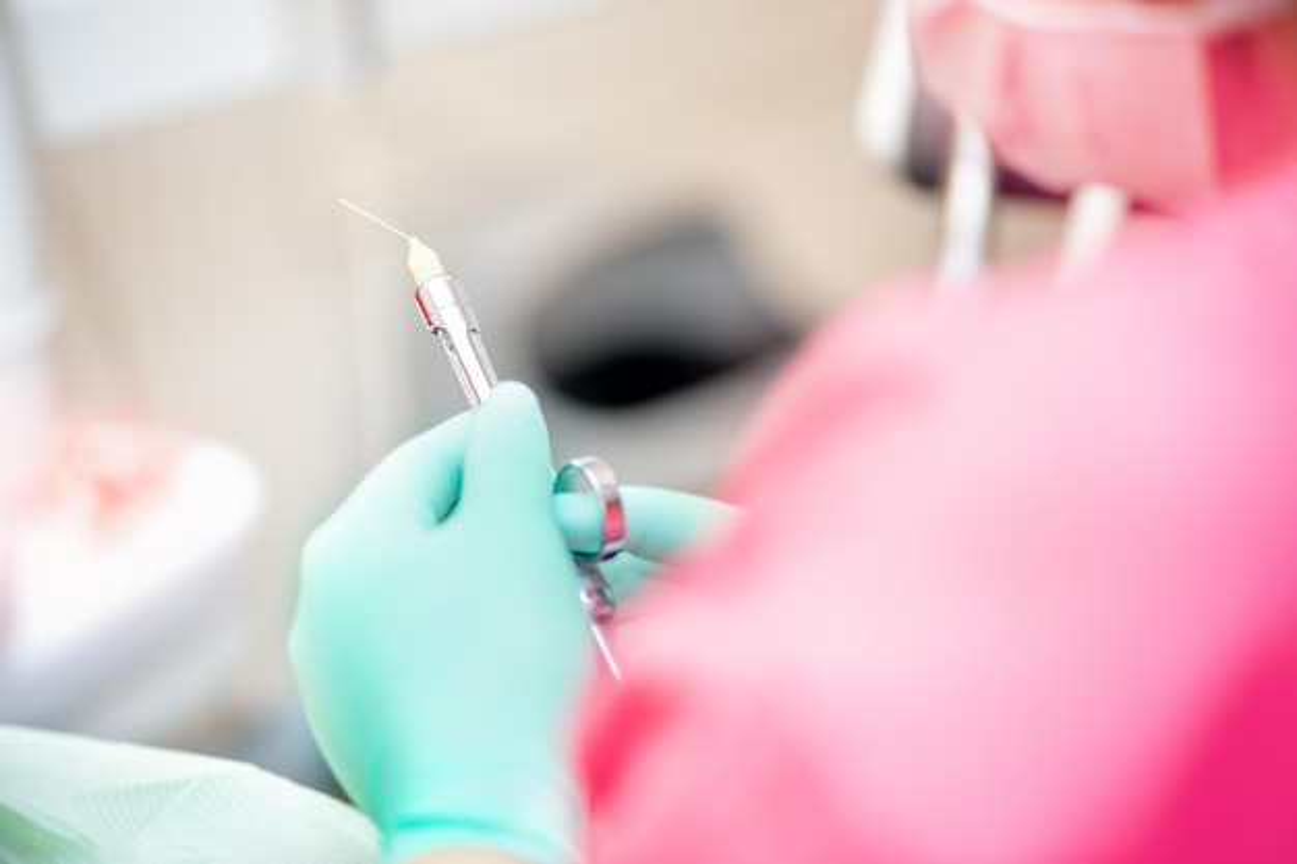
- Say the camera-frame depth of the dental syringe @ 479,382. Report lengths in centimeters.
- The dental syringe @ 479,382 sits about 67.8 cm away.
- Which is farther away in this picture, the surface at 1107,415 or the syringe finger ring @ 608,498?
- It would be the syringe finger ring @ 608,498.
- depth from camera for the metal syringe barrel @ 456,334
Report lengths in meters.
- Its depth is about 0.666 m.
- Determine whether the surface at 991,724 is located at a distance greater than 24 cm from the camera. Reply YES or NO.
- YES
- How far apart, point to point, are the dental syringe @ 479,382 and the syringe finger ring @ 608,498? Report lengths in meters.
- 0.058 m
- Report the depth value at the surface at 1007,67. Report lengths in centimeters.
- The camera is 72.1 cm from the surface at 1007,67.
